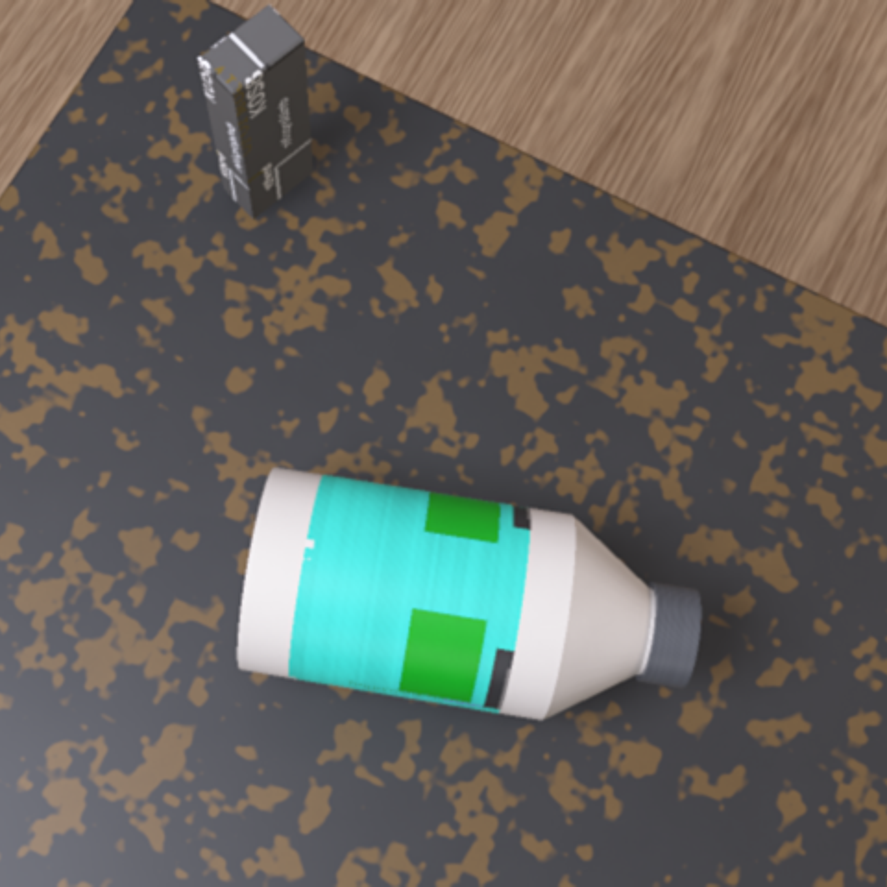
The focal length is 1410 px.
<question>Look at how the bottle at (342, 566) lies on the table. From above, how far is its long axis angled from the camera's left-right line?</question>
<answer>~8 deg</answer>
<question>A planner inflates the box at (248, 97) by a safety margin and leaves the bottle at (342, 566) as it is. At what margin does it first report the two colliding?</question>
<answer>~10 cm</answer>
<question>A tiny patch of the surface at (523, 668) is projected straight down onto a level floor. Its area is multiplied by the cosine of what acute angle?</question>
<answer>~41 deg</answer>
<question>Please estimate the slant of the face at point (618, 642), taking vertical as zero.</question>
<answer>~49 deg</answer>
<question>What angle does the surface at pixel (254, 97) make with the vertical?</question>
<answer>~0 deg</answer>
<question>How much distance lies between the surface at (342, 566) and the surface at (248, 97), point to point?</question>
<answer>~14 cm</answer>
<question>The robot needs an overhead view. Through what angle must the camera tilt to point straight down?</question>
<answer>~17 deg</answer>
